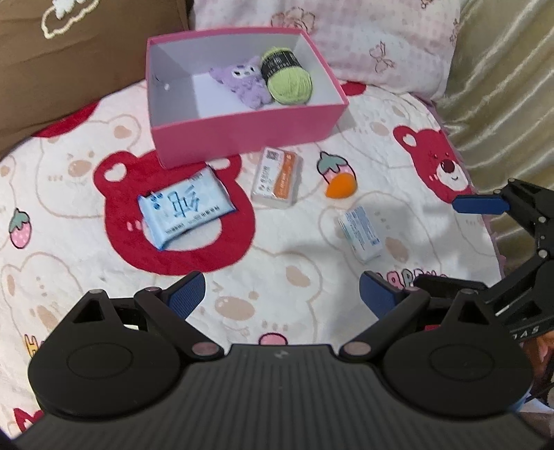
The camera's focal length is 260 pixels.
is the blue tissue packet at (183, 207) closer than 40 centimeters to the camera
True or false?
true
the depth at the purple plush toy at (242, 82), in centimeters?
41.9 centimeters
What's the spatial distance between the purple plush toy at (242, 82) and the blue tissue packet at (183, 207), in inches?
9.8 inches
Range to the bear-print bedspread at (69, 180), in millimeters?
325 millimeters
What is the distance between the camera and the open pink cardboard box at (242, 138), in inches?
14.3 inches
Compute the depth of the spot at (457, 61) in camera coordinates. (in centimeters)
65.3 centimeters
